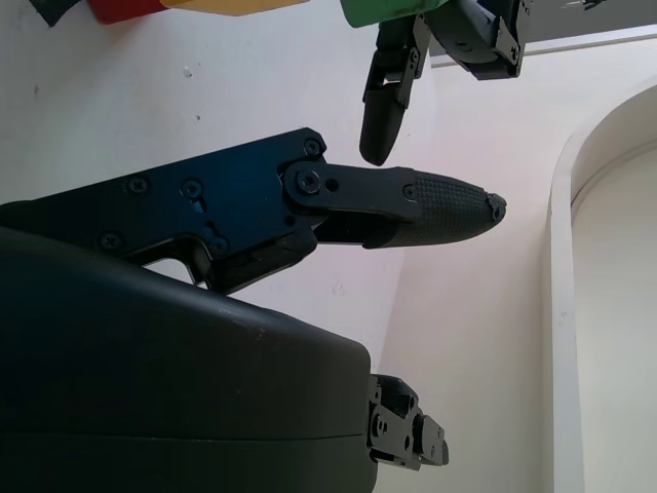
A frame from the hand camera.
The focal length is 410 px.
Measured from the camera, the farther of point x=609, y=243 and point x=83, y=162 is point x=609, y=243.
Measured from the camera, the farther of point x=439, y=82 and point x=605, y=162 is point x=439, y=82.
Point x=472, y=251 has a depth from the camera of 26 inches.
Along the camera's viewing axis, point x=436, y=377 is 23 inches out.
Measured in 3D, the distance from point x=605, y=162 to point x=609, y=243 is 6 inches.
